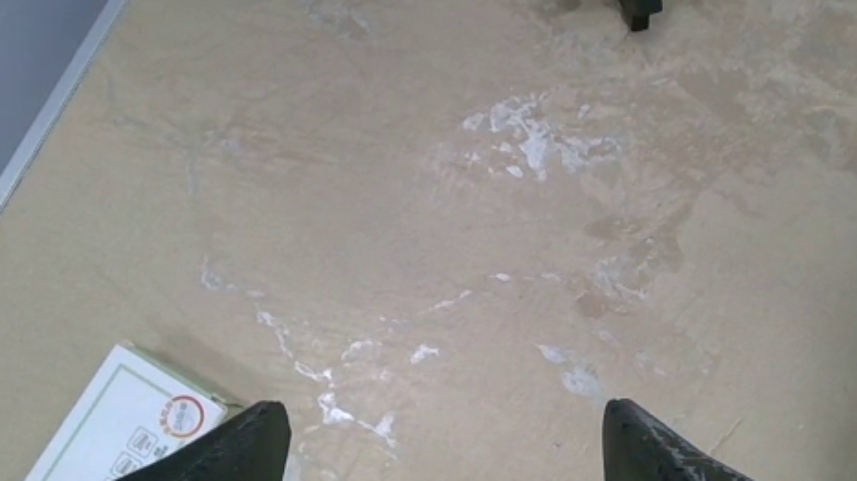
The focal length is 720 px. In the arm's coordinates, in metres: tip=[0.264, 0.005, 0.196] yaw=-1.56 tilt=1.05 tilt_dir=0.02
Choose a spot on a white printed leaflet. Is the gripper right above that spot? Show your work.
White printed leaflet: at (109, 437)
Spot straight below the gripper: (463, 437)
Offset right in the picture ≈ -0.144 m
Offset up in the picture ≈ -0.001 m
Picture right, in the arm's axes = (cos(yaw), sin(yaw)) = (cos(-1.56), sin(-1.56)) = (0.011, -1.000)
Picture up, in the arm's axes = (-sin(yaw), cos(yaw)) = (1.000, 0.011)
Move = offset right · picture right + offset up · picture up = -0.144 · (0.011, -1.000) + (-0.001) · (1.000, 0.011) = (-0.003, 0.144) m
Goal = tip + move = (0.264, 0.005) + (-0.003, 0.144) = (0.261, 0.149) m
Length of the move = √((-0.003)² + 0.144²) = 0.144 m
Lined up (within 0.02 m)? 0.144 ≥ 0.02, so no
